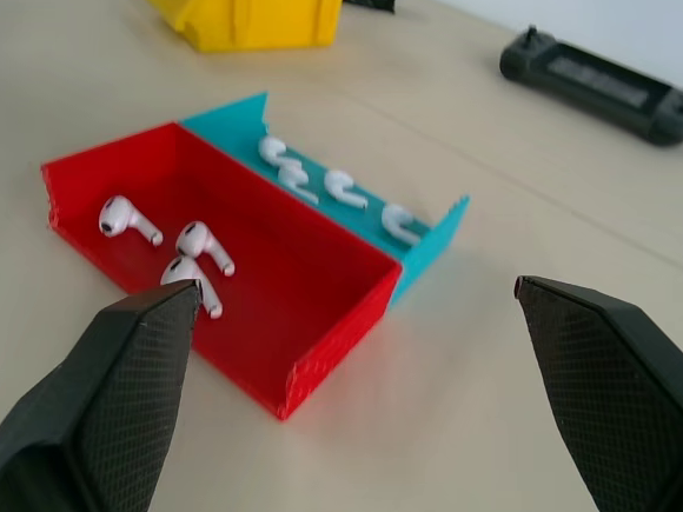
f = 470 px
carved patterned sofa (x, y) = not in frame
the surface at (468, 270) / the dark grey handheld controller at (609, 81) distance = 392 millimetres
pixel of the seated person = no seated person in this image
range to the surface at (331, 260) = 238 millimetres
